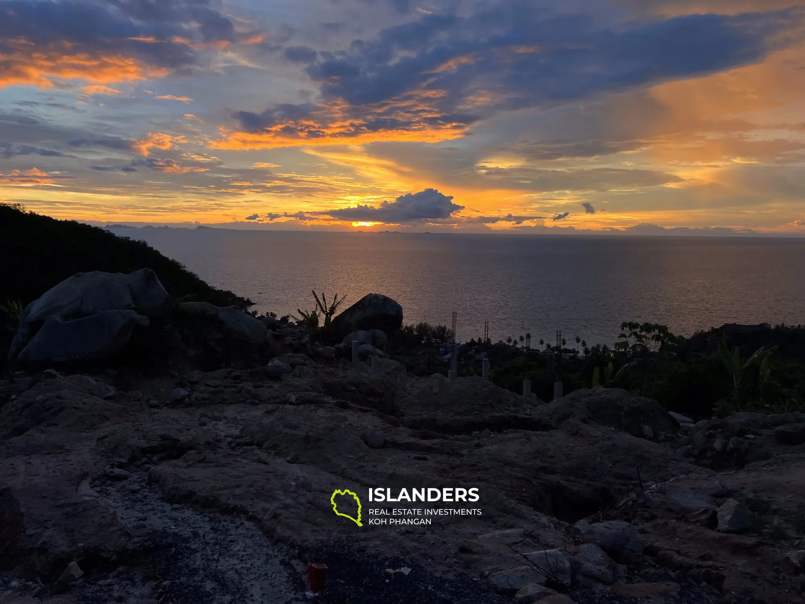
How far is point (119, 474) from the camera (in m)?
7.805
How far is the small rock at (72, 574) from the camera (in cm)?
537.5
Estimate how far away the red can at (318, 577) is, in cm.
519.9
